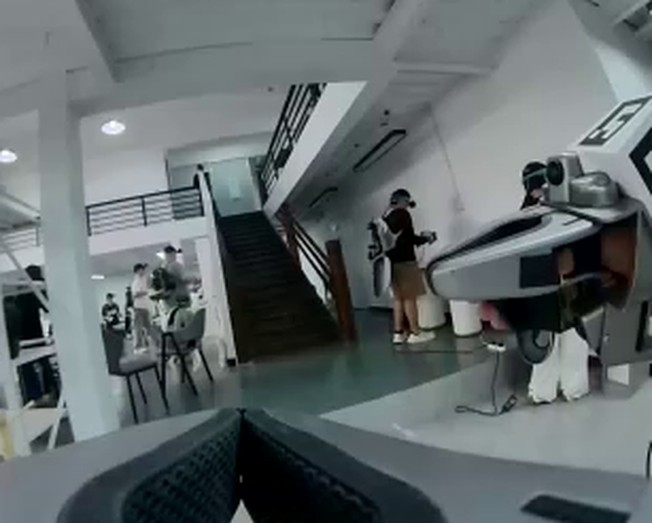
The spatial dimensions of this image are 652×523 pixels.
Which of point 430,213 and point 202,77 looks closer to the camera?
point 202,77

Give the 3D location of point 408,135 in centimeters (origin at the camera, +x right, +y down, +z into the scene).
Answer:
(112.0, -161.9, 410.7)

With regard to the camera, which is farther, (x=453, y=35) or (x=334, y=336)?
(x=334, y=336)

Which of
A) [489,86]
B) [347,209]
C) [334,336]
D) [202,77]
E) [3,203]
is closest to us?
[3,203]

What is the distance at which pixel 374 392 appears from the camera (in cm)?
231.1

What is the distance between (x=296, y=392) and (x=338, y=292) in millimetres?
1664

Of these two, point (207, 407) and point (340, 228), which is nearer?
point (207, 407)

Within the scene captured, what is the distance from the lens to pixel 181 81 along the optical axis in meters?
1.794

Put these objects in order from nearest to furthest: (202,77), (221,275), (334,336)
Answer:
(202,77) → (221,275) → (334,336)

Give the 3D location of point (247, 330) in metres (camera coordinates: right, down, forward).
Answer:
(-0.973, 0.891, 3.944)

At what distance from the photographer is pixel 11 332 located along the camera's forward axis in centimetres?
104.8

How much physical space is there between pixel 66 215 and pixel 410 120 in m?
3.900

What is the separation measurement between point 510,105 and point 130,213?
7.020 meters

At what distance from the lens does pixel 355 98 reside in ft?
9.012

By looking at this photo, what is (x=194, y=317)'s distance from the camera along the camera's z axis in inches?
108.02

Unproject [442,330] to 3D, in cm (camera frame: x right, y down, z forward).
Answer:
(132.9, 76.9, 365.8)

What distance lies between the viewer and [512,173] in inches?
115.43

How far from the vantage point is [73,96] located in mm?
1546

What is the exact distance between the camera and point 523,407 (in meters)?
2.162

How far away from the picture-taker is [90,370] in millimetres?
1464

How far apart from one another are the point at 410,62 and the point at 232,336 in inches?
127.82

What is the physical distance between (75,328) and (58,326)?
112mm

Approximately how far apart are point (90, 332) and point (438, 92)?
13.113ft
